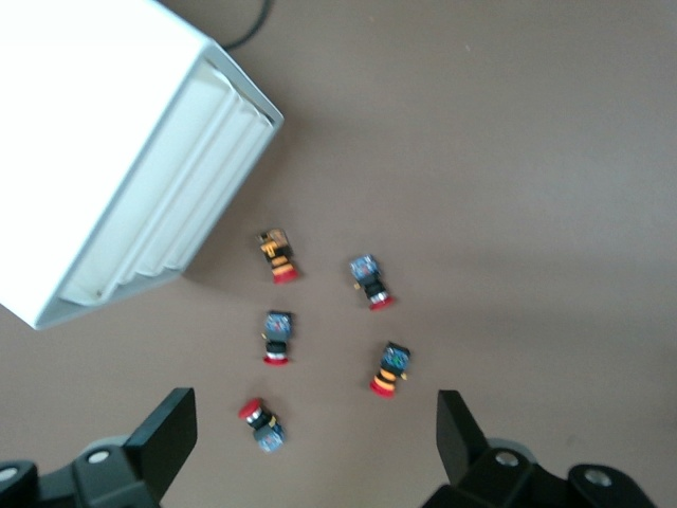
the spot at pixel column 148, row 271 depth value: 51.9 centimetres.
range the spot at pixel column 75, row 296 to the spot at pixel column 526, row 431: 63.1 centimetres.
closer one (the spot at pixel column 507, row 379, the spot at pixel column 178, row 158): The spot at pixel column 178, row 158.
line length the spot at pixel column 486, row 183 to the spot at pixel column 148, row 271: 47.3 centimetres.
